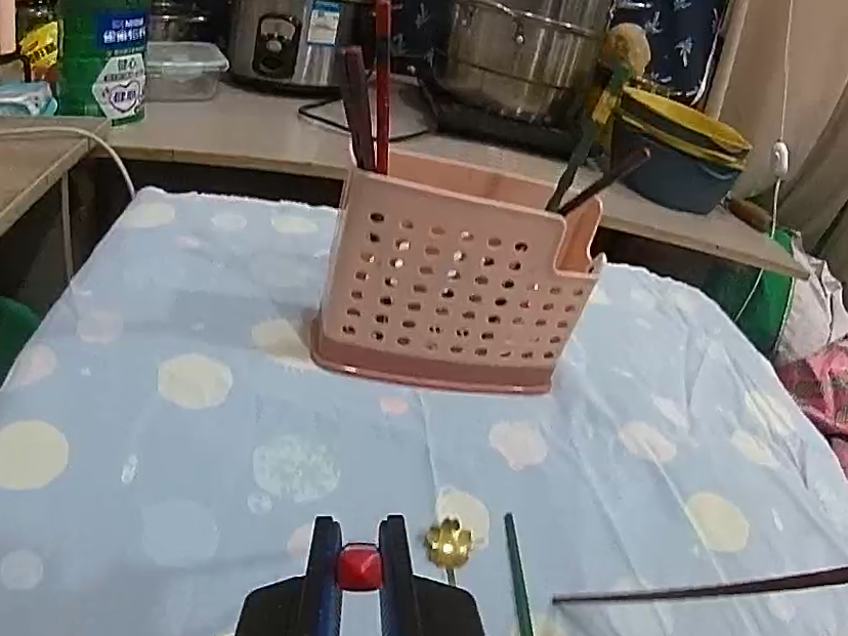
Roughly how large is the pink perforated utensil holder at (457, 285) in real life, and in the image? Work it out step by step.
Physical size ~ 16.0 cm
Edge pixels: (435, 387), (484, 168)
Size in the image = sqrt((484 - 435)**2 + (387 - 168)**2) = 224 px
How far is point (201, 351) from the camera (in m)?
0.423
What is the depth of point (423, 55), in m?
1.217
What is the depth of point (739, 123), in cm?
110.3
